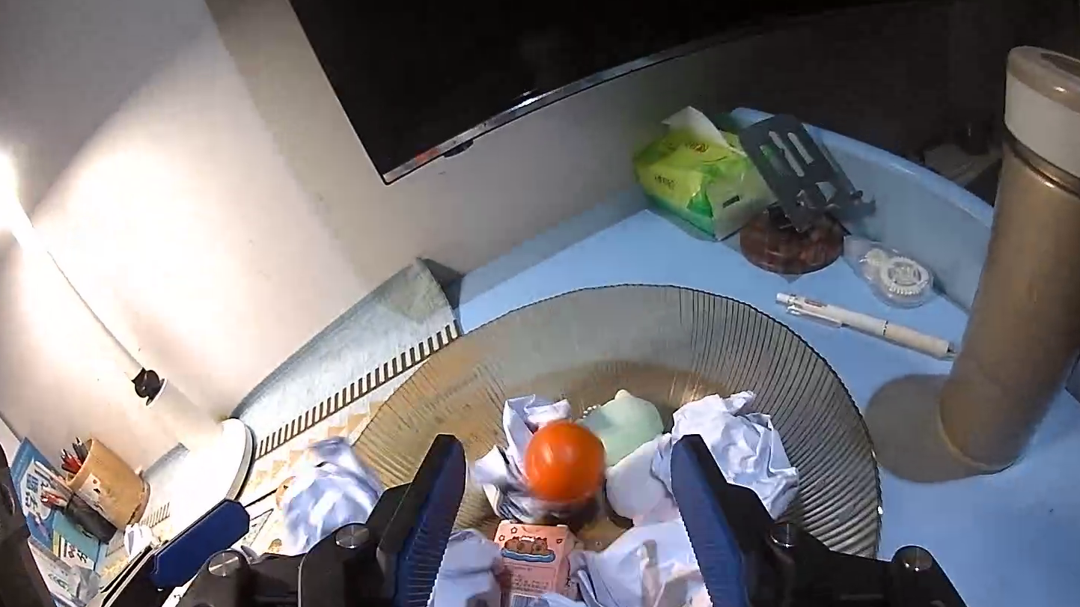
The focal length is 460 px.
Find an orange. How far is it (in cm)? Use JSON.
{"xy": [565, 456], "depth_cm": 21.6}
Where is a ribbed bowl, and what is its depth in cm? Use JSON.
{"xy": [673, 345], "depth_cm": 27.4}
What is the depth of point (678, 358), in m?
0.273
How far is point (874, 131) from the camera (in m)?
0.574
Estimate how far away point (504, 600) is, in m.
0.189
